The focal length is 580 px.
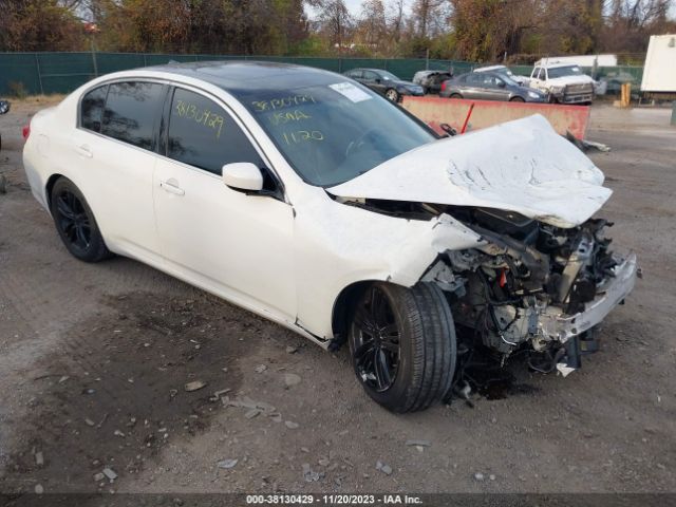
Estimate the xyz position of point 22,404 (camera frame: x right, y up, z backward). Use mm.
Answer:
(-1764, -842, -3242)

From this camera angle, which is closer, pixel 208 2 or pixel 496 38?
pixel 208 2

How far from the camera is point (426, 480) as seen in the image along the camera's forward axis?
8.84 feet

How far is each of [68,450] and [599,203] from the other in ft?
9.74

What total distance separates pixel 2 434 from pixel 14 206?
187 inches

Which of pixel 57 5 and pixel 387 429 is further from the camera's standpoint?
pixel 57 5

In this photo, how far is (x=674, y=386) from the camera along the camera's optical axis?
3.37m

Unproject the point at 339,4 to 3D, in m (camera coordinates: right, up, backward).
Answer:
(0.13, 20.45, -47.62)

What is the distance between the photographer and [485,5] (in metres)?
42.4

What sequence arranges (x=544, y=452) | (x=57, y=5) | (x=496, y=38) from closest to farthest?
(x=544, y=452) < (x=57, y=5) < (x=496, y=38)

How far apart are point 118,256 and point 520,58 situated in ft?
143

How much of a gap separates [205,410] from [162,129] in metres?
1.98

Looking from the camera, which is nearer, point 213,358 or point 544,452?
point 544,452

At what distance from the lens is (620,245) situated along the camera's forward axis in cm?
568

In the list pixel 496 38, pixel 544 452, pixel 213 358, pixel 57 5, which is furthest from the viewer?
pixel 496 38

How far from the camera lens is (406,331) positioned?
9.47 ft

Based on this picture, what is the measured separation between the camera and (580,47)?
5356 cm

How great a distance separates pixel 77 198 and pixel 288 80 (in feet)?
6.94

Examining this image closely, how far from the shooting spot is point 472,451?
2.88 metres

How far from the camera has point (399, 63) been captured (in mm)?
34844

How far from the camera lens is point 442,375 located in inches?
115

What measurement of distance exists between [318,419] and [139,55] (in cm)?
2684

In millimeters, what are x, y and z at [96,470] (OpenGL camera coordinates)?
(-1145, -1030, -2750)
